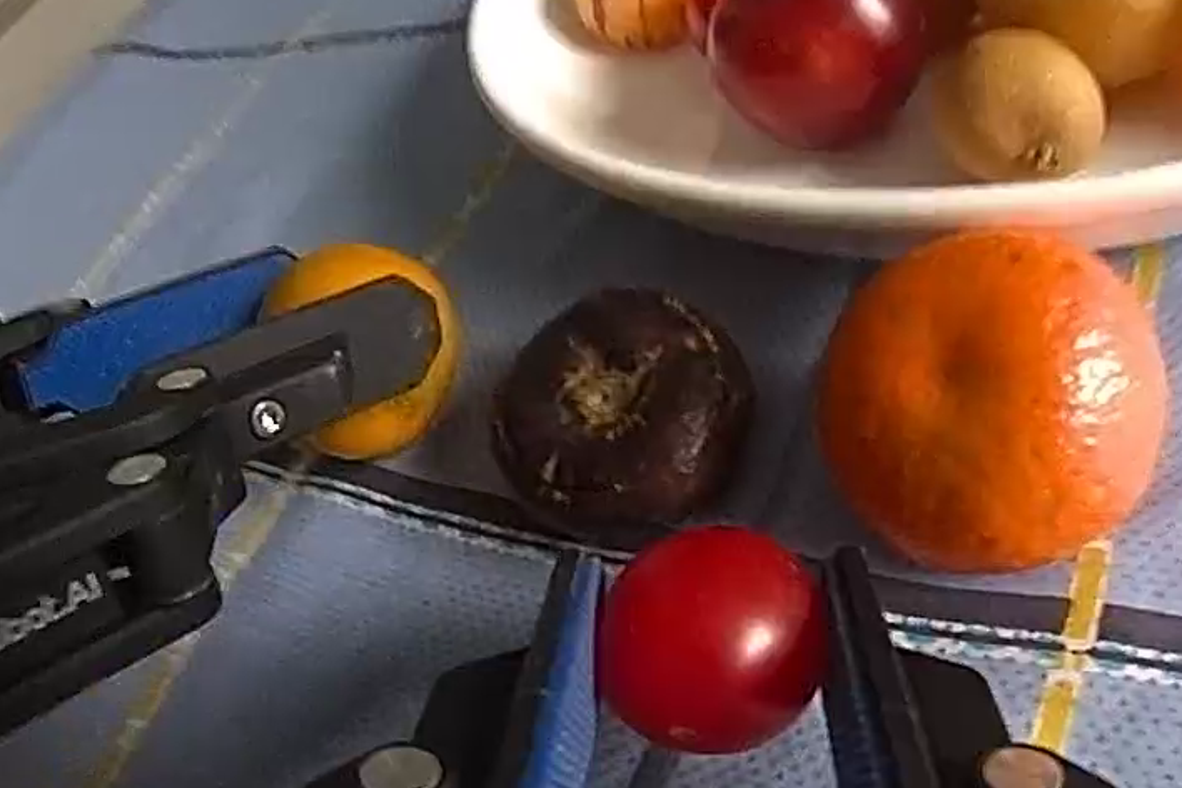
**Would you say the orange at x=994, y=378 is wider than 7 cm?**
no

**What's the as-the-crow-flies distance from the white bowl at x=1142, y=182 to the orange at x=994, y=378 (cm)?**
3.7 cm

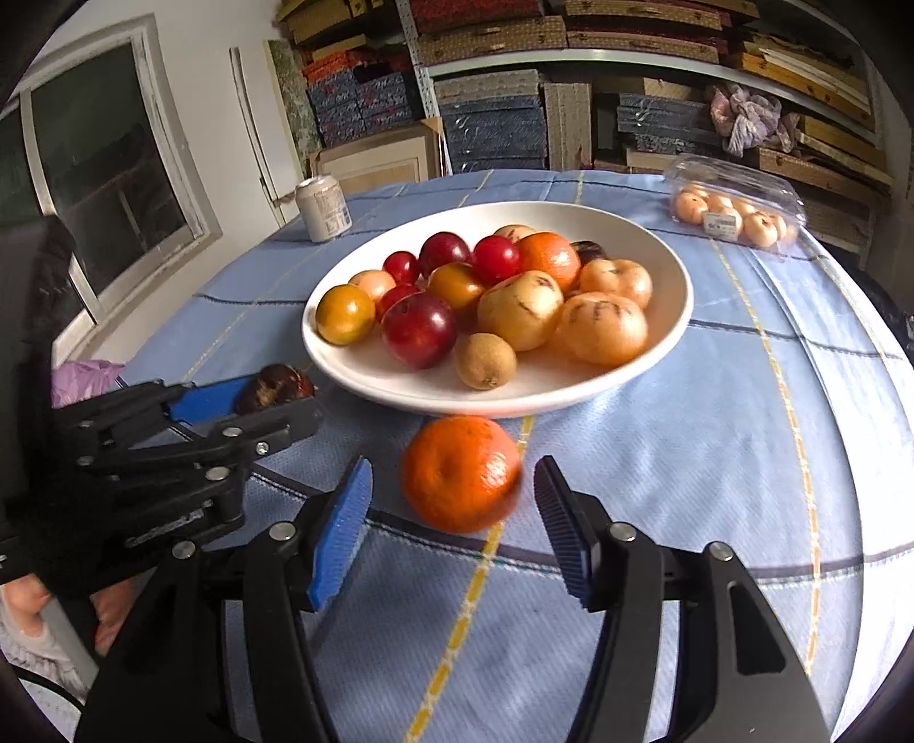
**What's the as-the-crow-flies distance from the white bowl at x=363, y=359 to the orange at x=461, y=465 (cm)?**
11.6 cm

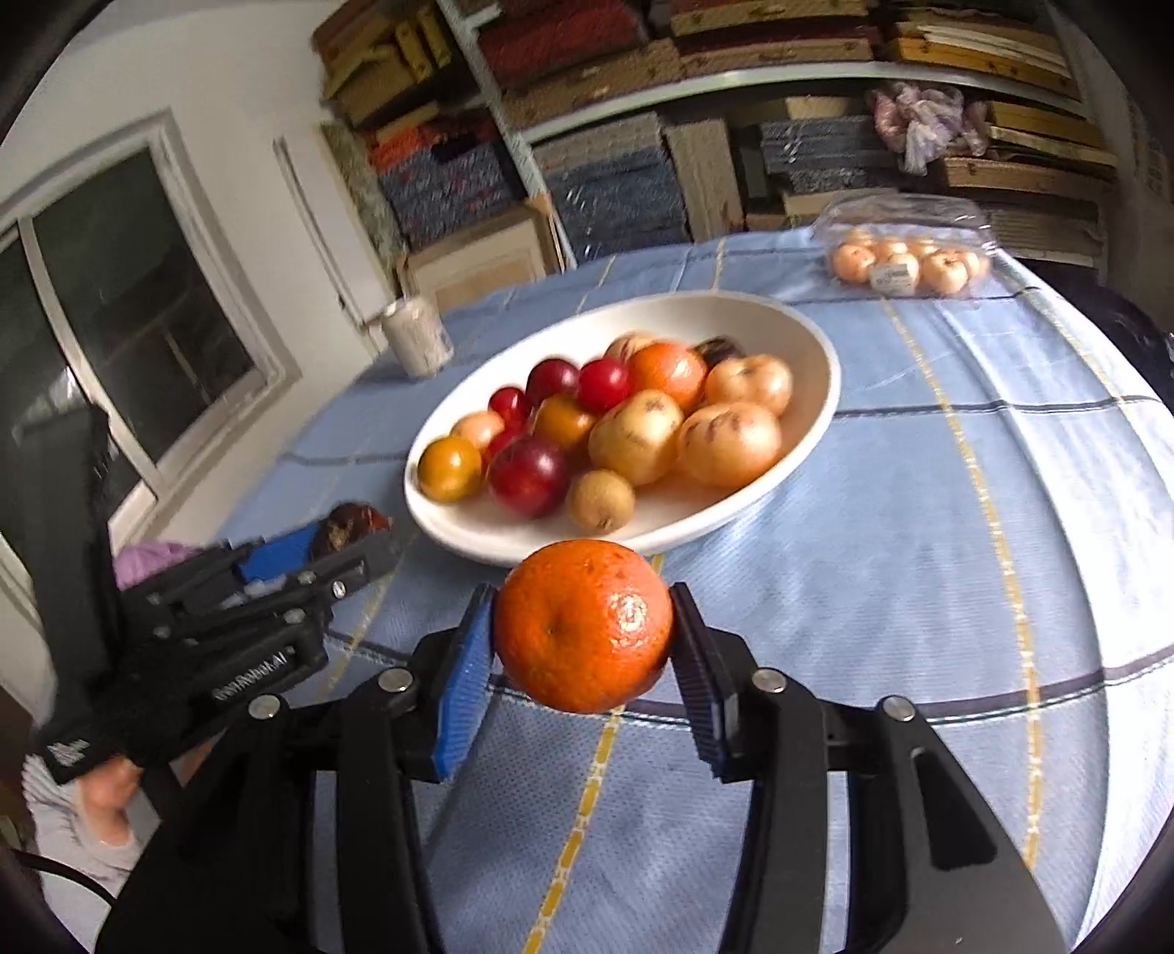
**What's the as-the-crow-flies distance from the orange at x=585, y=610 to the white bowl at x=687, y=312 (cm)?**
27.9 cm

